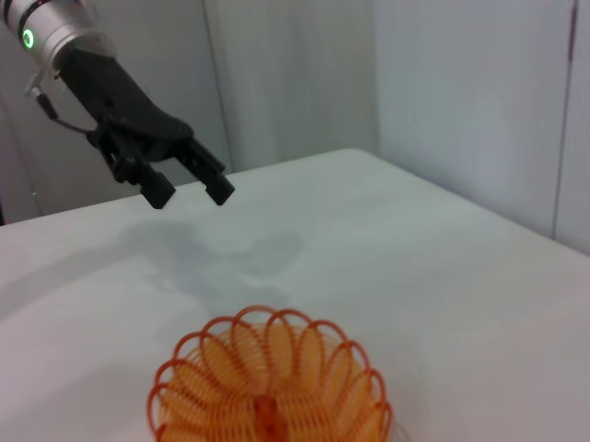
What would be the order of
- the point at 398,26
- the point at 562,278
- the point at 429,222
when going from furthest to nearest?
the point at 398,26 > the point at 429,222 > the point at 562,278

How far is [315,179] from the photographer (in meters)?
0.814

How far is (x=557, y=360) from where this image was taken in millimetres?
429

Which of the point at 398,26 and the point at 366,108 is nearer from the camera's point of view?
the point at 398,26

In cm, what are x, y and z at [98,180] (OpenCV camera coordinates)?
(-57.0, -11.7, 157.7)

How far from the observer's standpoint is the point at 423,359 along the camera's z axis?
0.439m

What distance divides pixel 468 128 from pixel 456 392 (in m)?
0.403

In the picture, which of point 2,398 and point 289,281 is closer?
point 2,398

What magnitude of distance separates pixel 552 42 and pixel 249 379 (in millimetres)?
443

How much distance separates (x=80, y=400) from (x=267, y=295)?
0.187 m

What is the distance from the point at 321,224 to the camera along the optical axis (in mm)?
674

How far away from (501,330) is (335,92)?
0.660 metres

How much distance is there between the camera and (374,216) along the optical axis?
68.2cm

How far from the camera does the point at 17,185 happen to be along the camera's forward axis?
149.5 cm

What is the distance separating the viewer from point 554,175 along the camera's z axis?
0.601 m

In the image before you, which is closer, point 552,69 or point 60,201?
point 552,69

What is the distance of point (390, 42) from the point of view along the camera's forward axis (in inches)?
32.50

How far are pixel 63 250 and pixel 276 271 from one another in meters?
0.268

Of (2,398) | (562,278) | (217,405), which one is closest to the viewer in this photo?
(217,405)

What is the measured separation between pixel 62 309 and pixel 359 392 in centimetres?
33.3

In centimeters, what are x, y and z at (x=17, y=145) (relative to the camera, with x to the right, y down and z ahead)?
(-73.6, -20.1, 146.1)

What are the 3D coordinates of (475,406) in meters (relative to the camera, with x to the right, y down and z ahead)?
(0.121, 0.128, 0.391)

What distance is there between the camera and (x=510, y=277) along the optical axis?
0.538 metres
